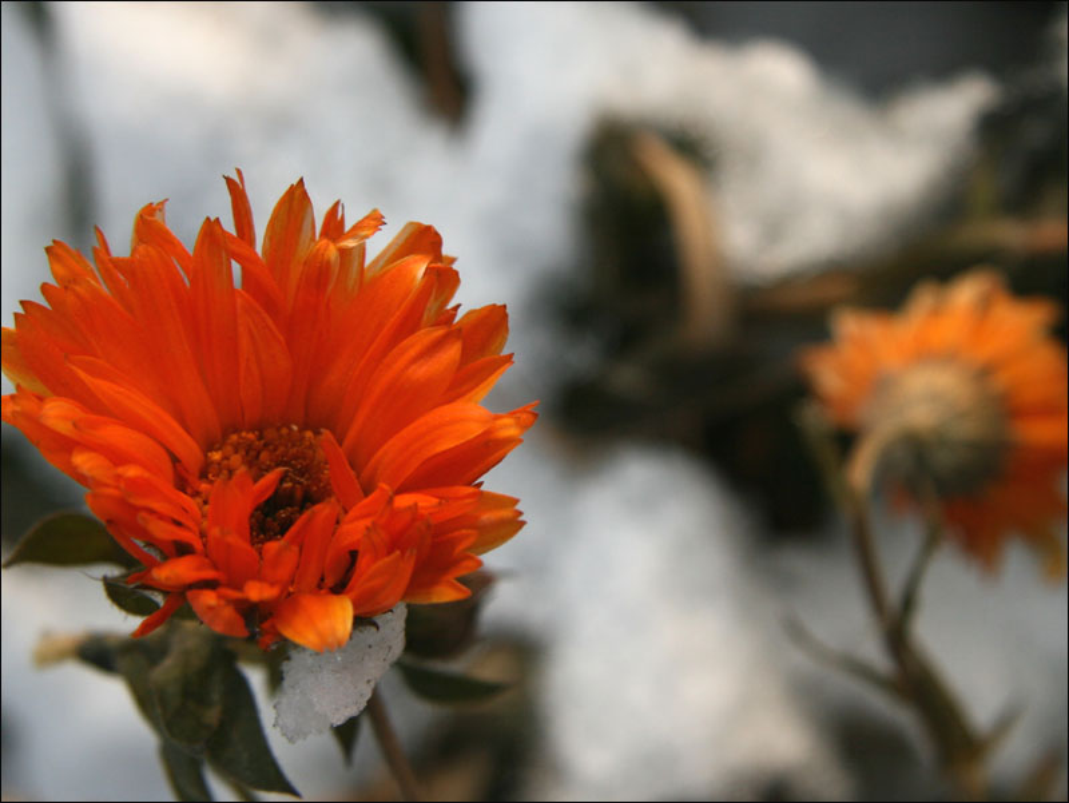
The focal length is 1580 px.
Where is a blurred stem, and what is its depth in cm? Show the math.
Position in the image: (899, 629)
Edges: (857, 445), (966, 798)
Span in pixels = √((966 − 857)² + (798 − 445)²) = 369 px
Real span ≈ 6.3 cm
Depth = focal length × real span / span in pixels = 1580 × 6.3 / 369 = 27.0 cm
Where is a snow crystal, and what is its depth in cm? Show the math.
Position in the image: (337, 678)
Edges: (277, 727), (406, 611)
Span in pixels = √((406 − 277)² + (727 − 611)²) = 173 px
Real span ≈ 1.9 cm
Depth = focal length × real span / span in pixels = 1580 × 1.9 / 173 = 17.4 cm
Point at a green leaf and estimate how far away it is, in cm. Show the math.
Position in the image: (243, 740)
Edges: (223, 672), (265, 791)
Span in pixels = √((265 − 223)² + (791 − 672)²) = 126 px
Real span ≈ 1.5 cm
Depth = focal length × real span / span in pixels = 1580 × 1.5 / 126 = 18.8 cm
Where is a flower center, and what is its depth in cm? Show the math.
Position in the image: (941, 425)
Edges: (882, 380), (1001, 470)
Span in pixels = √((1001 − 882)² + (470 − 380)²) = 149 px
Real span ≈ 2.8 cm
Depth = focal length × real span / span in pixels = 1580 × 2.8 / 149 = 29.7 cm
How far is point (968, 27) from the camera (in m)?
0.376
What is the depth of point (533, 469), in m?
0.346
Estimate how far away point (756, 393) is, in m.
0.350
